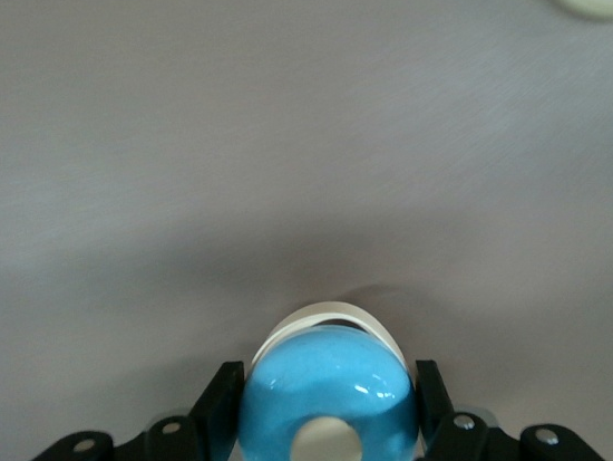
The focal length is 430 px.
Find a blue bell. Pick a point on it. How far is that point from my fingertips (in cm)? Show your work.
Where the fingertips would meet: at (328, 378), depth ≈ 16.4 cm
Blue bell: at (328, 409), depth ≈ 11.8 cm
Forward = object depth - fingertip depth = 11.8 - 16.4 = -4.6 cm
Right of the fingertips ≈ 0.3 cm
Down from the fingertips ≈ -0.8 cm
Total distance = sqrt(forward^2 + right^2 + down^2) = sqrt((-4.6)^2 + 0.3^2 + (-0.8)^2) = 4.7 cm
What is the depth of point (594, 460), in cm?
9.5
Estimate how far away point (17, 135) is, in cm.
18.2
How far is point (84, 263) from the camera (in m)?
0.186
